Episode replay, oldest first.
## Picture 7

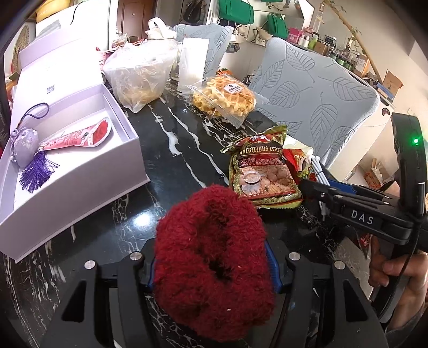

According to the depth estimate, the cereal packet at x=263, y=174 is 6.4 inches from the camera.
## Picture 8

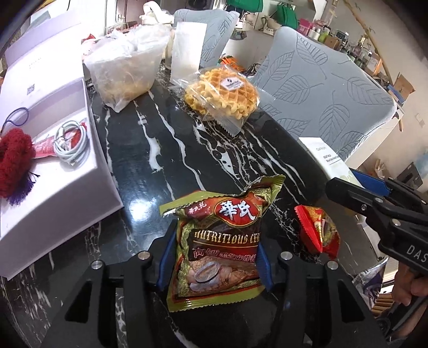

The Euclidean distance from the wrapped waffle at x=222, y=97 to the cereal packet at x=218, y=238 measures 6.6 inches.
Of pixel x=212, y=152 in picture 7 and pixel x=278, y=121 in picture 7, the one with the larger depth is pixel x=278, y=121 in picture 7.
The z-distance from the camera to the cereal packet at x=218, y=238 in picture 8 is 3.3 inches.
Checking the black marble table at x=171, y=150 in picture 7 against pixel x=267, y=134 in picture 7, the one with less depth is pixel x=267, y=134 in picture 7.
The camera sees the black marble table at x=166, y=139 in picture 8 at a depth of 7.4 inches.
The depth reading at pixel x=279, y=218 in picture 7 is 6.5 inches.
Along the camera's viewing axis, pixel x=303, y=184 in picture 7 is 6.7 inches out.
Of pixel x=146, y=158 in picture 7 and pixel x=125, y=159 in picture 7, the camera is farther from pixel x=146, y=158 in picture 7.
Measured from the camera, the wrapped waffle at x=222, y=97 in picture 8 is 7.2 inches away.
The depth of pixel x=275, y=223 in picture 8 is 6.0 inches.
